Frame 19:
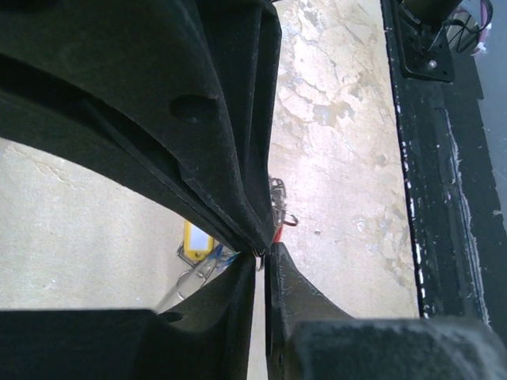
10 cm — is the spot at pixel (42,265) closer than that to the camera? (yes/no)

No

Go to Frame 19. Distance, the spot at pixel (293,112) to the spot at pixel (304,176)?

Approximately 6.8 cm.

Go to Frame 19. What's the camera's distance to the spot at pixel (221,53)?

8.7 cm from the camera.

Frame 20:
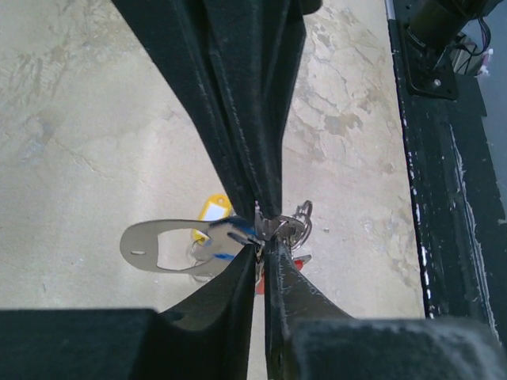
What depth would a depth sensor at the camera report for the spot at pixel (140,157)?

That's 31.1 cm.

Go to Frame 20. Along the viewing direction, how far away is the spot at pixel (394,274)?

I'd estimate 31.0 cm.

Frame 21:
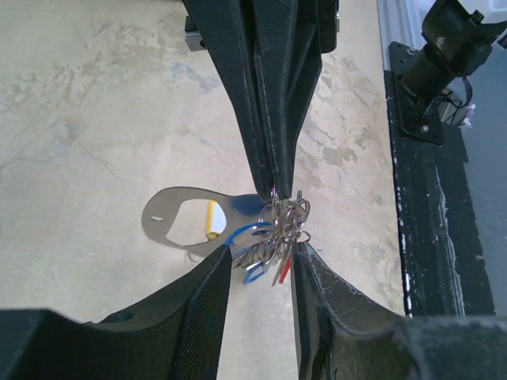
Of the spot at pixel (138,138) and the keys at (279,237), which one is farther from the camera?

The spot at pixel (138,138), it's more distant.

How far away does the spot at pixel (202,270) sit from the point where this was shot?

Roughly 11.1 cm.

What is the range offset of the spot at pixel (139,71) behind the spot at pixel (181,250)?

My estimate is 8.4 cm.

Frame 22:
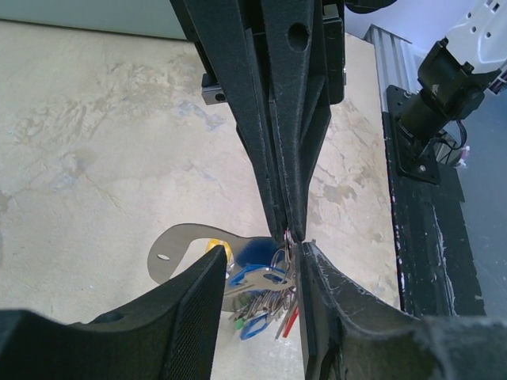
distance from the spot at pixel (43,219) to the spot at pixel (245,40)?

~26.1 cm

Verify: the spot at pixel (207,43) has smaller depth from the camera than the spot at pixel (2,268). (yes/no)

Yes

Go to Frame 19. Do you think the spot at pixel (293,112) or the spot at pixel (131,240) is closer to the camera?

The spot at pixel (131,240), it seems.

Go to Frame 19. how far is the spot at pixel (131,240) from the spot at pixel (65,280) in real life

I get 5.0 cm.

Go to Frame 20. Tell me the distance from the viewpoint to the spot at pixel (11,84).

The spot at pixel (11,84) sits about 31.7 cm away.

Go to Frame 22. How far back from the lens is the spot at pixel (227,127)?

Roughly 42.0 cm.

